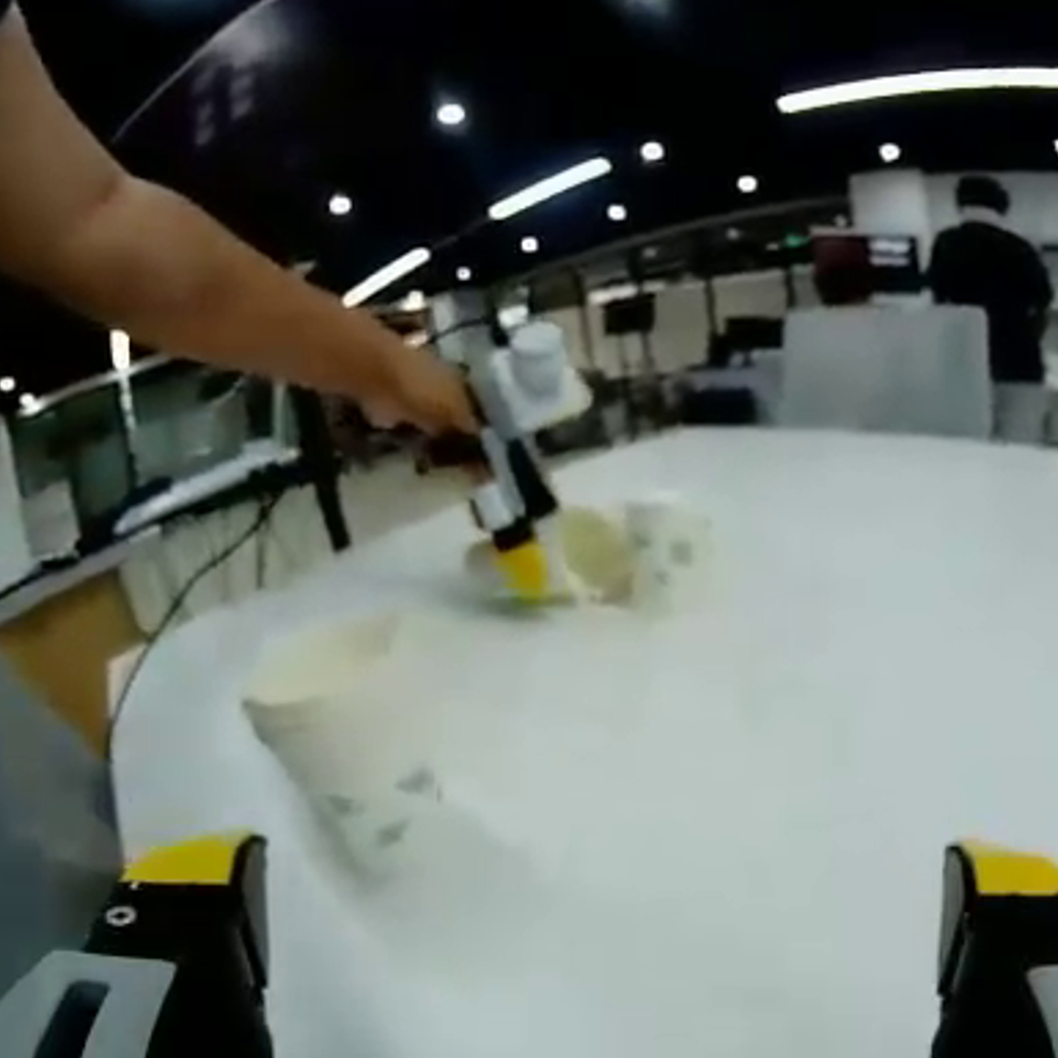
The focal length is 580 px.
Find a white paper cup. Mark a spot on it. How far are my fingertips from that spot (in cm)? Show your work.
Where the fingertips would meet: pixel (644, 827), depth ≈ 12.8 cm
White paper cup: pixel (669, 534), depth ≈ 39.8 cm
Forward = object depth − fingertip depth = 39.8 − 12.8 = 27.0 cm
Right of the fingertips ≈ 3.9 cm
Down from the fingertips ≈ -9.4 cm
Straight-line distance = √(forward² + right² + down²) = √(27.0² + 3.9² + (-9.4)²) = 28.9 cm
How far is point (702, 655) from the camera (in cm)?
36.3
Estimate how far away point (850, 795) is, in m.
0.227
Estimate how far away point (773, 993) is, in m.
0.149
